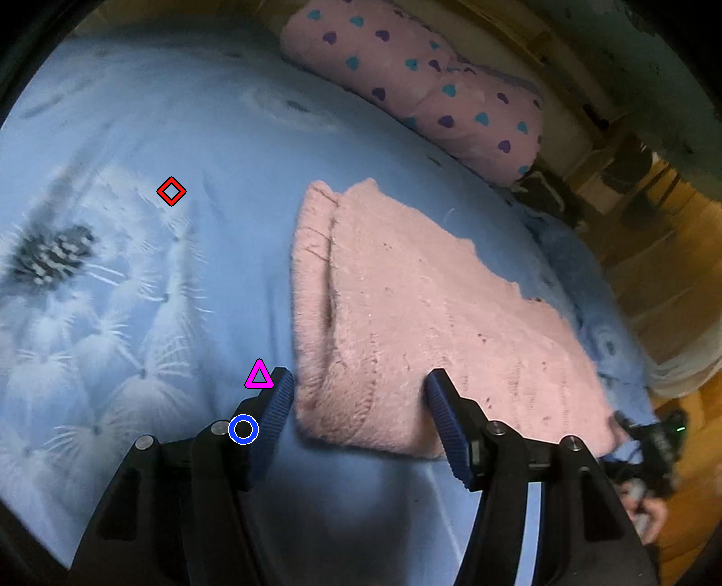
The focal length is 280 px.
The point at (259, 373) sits 0.11 metres from the camera.
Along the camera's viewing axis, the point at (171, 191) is 0.14 metres out.
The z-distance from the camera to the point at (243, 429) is 0.07 metres.
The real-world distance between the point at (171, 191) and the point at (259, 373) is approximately 0.13 metres.
